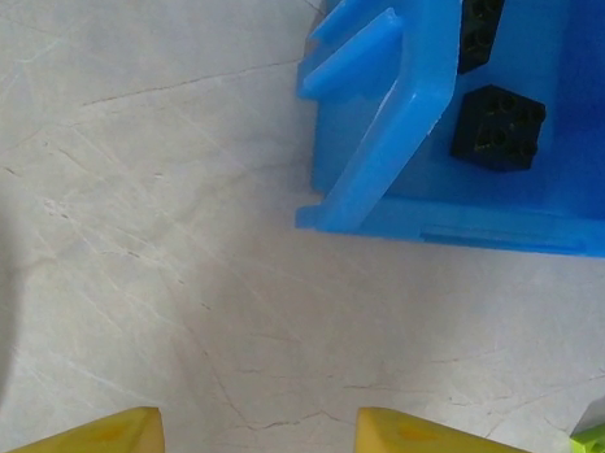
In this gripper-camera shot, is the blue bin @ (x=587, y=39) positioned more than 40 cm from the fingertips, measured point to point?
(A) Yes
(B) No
B
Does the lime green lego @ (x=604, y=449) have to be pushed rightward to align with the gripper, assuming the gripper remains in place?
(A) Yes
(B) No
B
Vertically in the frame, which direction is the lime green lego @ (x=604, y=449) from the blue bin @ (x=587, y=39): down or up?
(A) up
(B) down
B
